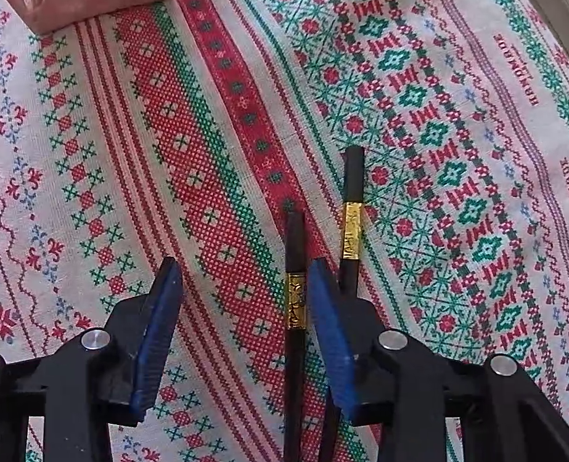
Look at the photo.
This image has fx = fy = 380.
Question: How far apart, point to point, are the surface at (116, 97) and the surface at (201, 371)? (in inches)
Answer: About 4.3 inches apart.

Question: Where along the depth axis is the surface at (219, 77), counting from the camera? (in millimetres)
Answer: 134 millimetres, roughly.

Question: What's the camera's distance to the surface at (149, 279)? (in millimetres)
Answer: It's 128 millimetres away.

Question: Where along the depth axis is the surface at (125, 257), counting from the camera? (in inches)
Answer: That's 5.0 inches.

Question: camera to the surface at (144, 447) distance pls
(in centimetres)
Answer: 12.5 centimetres.

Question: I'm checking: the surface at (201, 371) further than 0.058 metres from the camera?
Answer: yes

